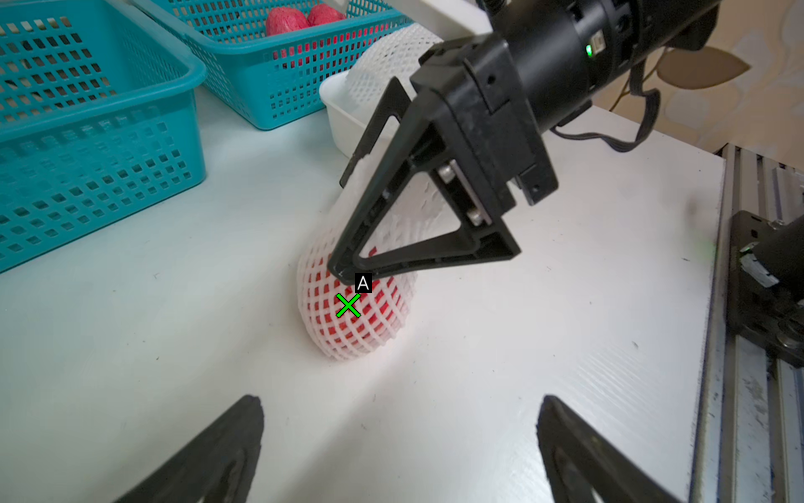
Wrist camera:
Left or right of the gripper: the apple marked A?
left
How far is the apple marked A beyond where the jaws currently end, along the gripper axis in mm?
79
